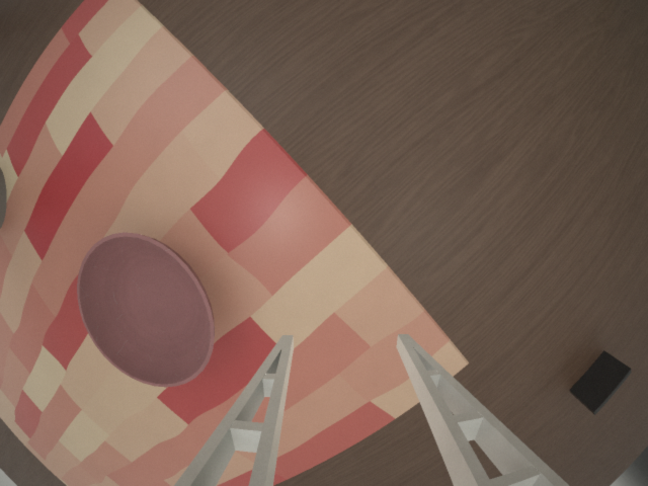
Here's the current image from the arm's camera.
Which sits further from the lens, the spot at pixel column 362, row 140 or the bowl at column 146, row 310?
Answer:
When the bowl at column 146, row 310 and the spot at pixel column 362, row 140 are compared by camera distance, the farther is the spot at pixel column 362, row 140.
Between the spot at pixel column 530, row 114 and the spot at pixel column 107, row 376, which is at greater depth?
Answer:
Comparing how far the spot at pixel column 530, row 114 and the spot at pixel column 107, row 376 are from the camera, the farther is the spot at pixel column 530, row 114.
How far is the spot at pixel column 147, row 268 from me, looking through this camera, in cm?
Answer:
From where the picture was taken, the spot at pixel column 147, row 268 is about 22.7 cm away.
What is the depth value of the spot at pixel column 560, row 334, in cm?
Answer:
The picture puts the spot at pixel column 560, row 334 at a depth of 97.1 cm.
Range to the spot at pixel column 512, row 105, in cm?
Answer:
The spot at pixel column 512, row 105 has a depth from the camera of 80.1 cm.
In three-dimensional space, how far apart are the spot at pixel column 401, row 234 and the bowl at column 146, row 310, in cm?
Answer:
The distance of the spot at pixel column 401, row 234 from the bowl at column 146, row 310 is about 75.0 cm.
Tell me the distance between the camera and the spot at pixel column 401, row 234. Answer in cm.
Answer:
Measured from the camera, the spot at pixel column 401, row 234 is 87.1 cm away.
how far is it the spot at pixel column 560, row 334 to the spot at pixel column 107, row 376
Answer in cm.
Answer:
The 3D distance between the spot at pixel column 560, row 334 and the spot at pixel column 107, row 376 comes to 145.8 cm.
